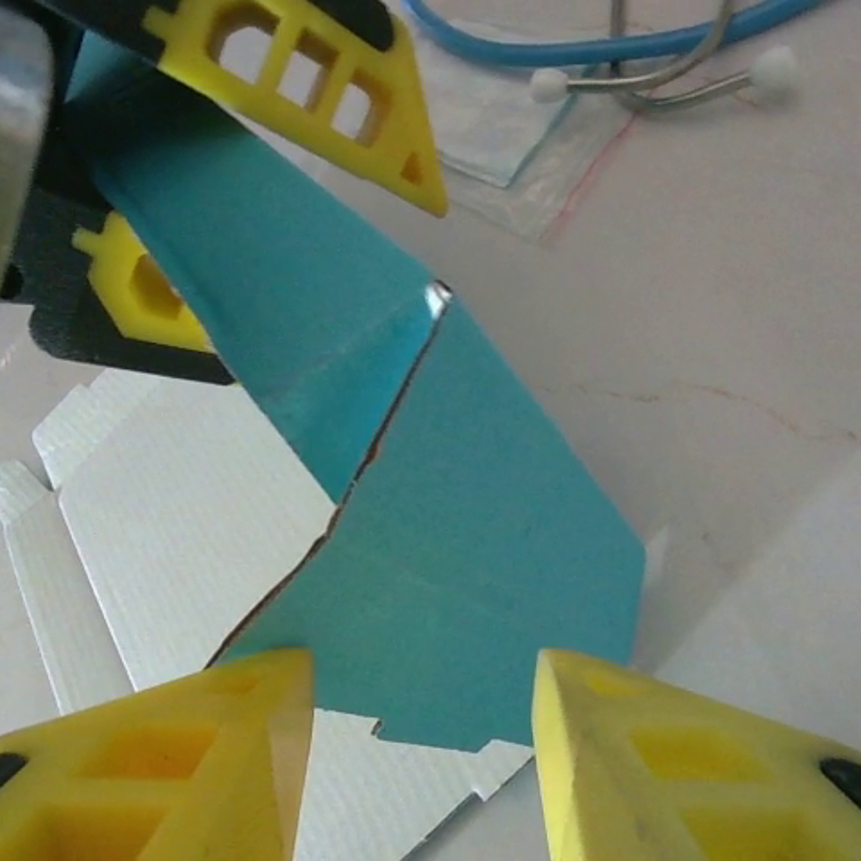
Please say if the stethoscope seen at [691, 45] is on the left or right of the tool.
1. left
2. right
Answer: 2
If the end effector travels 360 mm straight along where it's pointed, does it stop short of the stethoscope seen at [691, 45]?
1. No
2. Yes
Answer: 1
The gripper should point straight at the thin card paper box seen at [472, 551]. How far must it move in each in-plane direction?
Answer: right: 8 mm, up: 7 mm
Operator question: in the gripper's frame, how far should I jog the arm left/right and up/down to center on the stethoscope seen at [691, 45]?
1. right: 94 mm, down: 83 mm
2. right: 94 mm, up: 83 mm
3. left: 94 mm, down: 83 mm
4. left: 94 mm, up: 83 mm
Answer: 2
